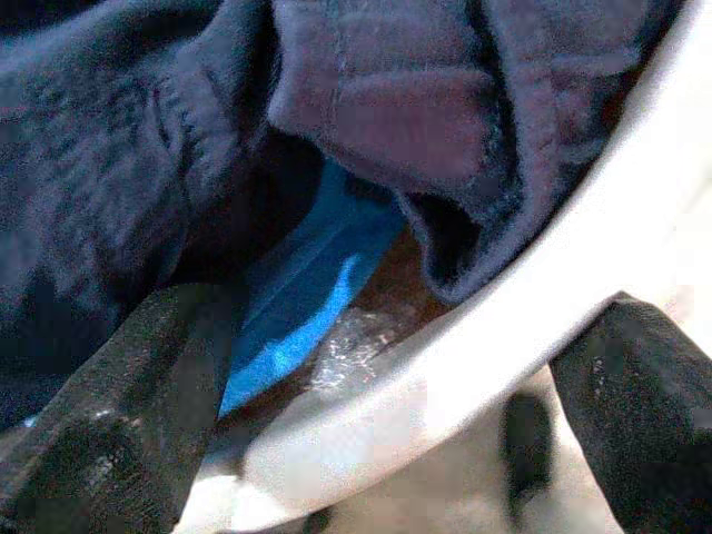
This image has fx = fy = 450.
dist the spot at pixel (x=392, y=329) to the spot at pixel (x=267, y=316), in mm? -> 32 mm
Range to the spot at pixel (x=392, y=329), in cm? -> 10.1 cm
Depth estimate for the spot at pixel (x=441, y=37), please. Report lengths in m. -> 0.066 m
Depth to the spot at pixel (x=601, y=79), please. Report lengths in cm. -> 7.5 cm
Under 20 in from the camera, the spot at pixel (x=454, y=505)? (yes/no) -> No
